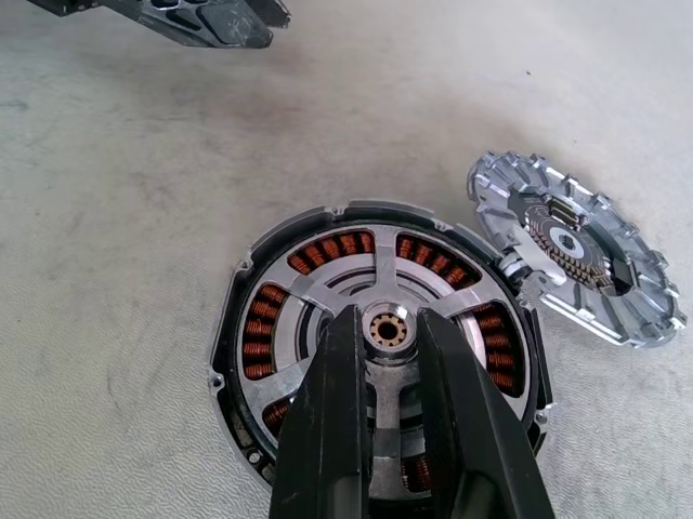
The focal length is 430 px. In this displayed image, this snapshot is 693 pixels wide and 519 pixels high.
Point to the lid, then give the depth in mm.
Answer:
[579,249], 152 mm

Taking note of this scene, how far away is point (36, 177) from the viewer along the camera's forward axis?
14.9 centimetres

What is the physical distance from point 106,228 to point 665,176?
0.238 m

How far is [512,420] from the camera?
6.7cm

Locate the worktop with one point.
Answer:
(119, 271)

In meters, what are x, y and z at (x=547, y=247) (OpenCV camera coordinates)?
(0.070, -0.004, 0.144)

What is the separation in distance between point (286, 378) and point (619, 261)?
132mm

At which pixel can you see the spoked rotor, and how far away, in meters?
(326,282), 0.109 meters

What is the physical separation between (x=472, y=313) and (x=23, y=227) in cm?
14.4

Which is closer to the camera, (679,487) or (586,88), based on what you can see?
(679,487)

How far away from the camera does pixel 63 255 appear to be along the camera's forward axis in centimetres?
13.3

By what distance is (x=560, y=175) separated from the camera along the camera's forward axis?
0.174 meters

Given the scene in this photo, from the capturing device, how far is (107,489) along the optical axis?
10.1 cm

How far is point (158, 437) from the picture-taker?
10.8 centimetres

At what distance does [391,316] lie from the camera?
10.5cm

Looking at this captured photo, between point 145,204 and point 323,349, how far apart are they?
0.100m

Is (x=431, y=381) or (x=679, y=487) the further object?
(x=679, y=487)

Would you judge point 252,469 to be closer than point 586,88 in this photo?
Yes

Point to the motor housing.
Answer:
(234, 325)

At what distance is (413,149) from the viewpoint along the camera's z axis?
18.6 cm

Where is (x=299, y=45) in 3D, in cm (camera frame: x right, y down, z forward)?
(-2.2, -11.2, 22.1)
